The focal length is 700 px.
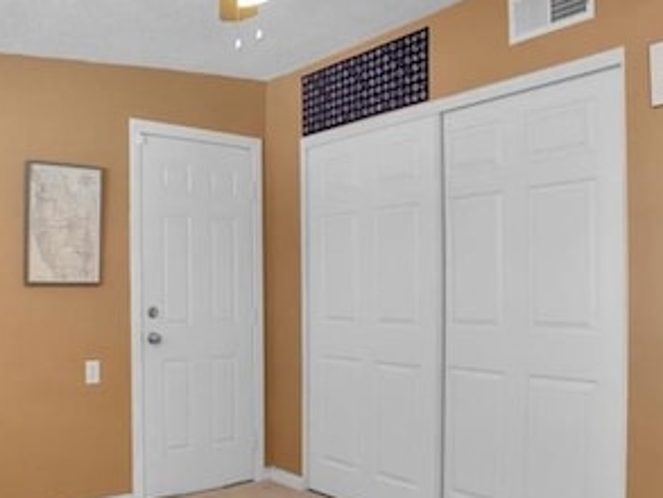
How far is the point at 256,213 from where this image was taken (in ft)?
14.1

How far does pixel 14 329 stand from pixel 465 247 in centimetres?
225

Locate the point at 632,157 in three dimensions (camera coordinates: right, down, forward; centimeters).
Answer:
(107, -32, 285)

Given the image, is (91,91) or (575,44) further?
(91,91)

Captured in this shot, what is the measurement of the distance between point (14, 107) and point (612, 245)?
9.21ft

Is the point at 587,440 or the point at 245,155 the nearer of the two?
the point at 587,440

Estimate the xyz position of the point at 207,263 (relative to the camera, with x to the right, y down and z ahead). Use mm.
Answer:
(-741, 87, 4043)

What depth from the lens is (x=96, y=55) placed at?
3.60 metres

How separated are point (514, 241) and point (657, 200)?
1.95ft

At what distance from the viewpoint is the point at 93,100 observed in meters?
3.68

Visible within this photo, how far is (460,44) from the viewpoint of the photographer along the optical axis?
3.40 metres

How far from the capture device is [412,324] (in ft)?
11.8

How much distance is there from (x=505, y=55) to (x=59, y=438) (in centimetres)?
280

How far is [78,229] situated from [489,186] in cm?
204

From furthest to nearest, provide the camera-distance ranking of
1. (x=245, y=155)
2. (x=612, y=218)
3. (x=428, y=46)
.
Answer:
(x=245, y=155), (x=428, y=46), (x=612, y=218)

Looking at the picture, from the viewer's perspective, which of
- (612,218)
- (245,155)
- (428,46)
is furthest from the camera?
(245,155)

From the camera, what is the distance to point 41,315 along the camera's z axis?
135 inches

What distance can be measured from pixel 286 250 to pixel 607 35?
2.03 metres

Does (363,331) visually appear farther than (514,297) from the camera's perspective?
Yes

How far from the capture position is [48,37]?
10.8 ft

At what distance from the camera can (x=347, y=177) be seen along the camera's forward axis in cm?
394

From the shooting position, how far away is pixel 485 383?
3.31 metres

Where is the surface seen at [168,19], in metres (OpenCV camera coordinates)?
(-0.76, -1.05, 3.21)
